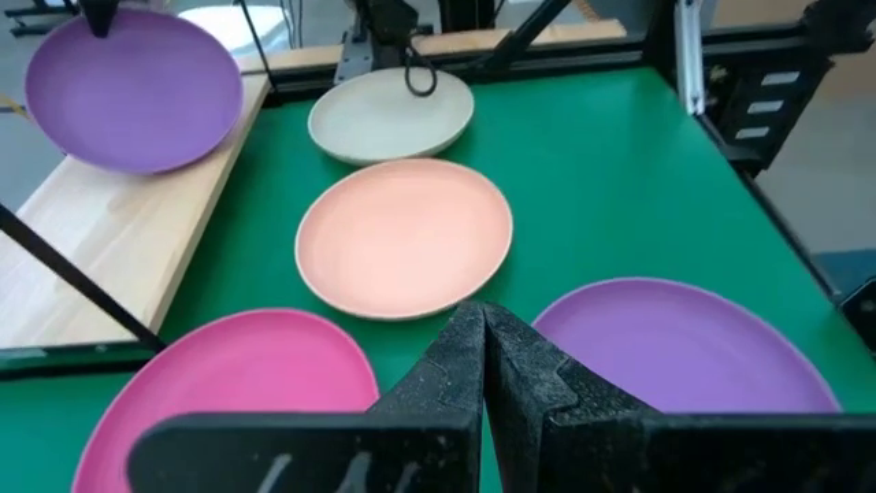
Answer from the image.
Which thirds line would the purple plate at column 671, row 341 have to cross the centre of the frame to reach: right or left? left
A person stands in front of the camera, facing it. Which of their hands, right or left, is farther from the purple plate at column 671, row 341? right
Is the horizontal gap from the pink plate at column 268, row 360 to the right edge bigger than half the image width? yes
